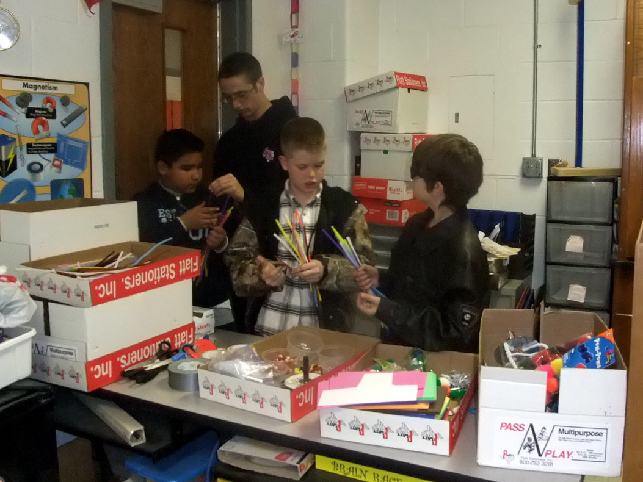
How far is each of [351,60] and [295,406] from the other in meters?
2.46

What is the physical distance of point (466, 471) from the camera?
4.08 ft

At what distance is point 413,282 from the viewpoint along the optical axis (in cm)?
195

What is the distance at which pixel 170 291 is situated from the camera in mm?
1838

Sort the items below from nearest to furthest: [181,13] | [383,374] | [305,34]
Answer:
[383,374], [181,13], [305,34]

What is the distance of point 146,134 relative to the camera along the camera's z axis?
2.80m

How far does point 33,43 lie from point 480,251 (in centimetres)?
159

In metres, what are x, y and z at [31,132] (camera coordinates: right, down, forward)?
(-0.96, -0.36, 2.11)

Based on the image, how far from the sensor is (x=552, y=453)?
1.23m

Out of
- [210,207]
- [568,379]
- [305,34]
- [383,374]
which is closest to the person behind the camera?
[568,379]

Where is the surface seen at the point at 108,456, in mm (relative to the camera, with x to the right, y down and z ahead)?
(-708, 715, 2124)

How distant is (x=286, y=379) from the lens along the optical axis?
1.55 m

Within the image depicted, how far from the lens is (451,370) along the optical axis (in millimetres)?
1650

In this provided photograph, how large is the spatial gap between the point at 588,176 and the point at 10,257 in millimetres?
2528

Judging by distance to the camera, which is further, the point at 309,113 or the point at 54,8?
the point at 309,113

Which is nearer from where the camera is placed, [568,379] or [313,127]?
[568,379]

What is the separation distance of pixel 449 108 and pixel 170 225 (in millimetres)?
1906

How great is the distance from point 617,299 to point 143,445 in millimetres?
2280

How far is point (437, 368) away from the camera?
5.46 ft

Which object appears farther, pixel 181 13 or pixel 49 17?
pixel 181 13

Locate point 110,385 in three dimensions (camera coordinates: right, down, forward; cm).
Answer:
(-55, 37, 166)

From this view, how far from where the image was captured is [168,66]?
2.94 metres

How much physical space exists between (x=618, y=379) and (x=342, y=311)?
114 cm
